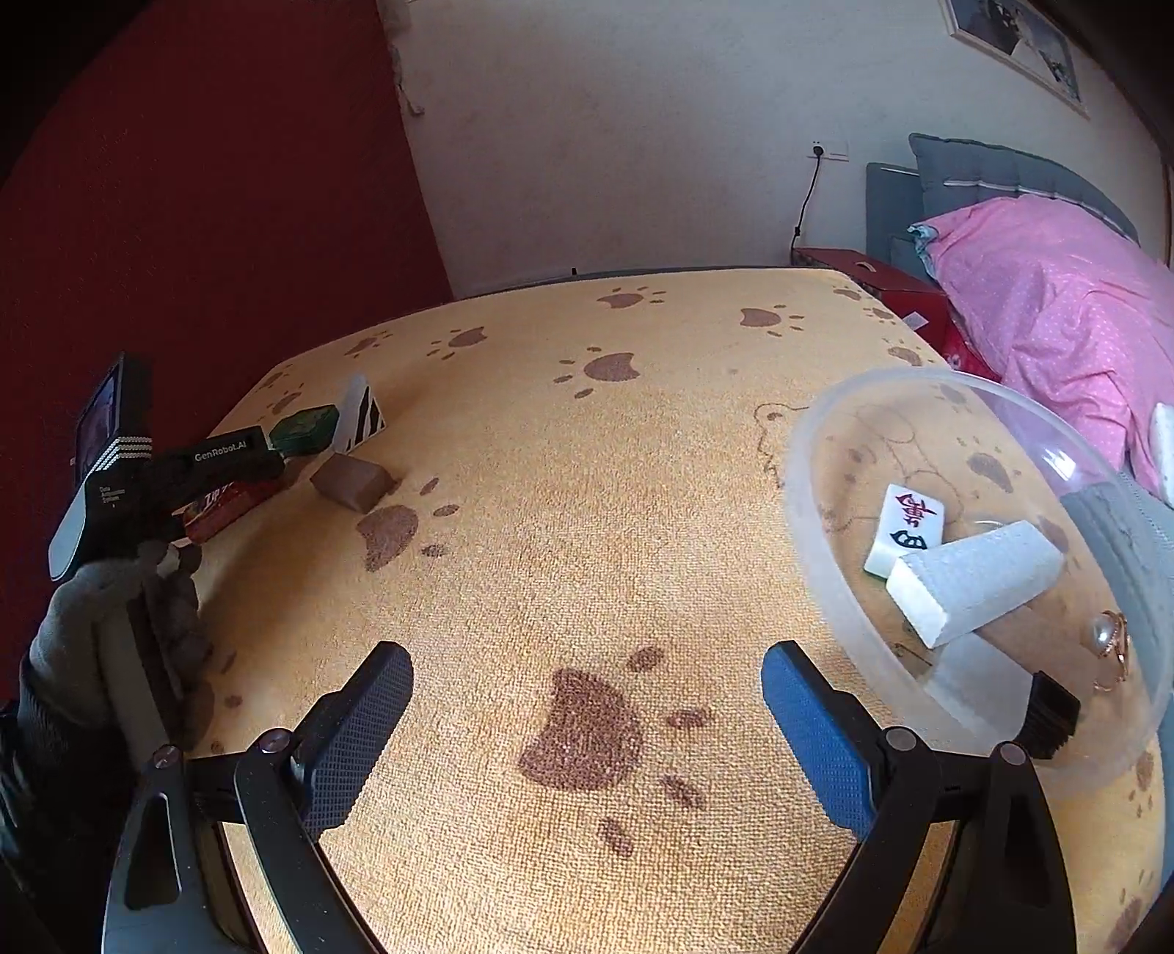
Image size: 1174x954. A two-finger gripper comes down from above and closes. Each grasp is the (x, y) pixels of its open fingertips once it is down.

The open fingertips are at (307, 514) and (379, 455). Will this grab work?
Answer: Yes

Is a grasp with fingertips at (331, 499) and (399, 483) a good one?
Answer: No

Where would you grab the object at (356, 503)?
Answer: [[324, 514], [375, 461]]

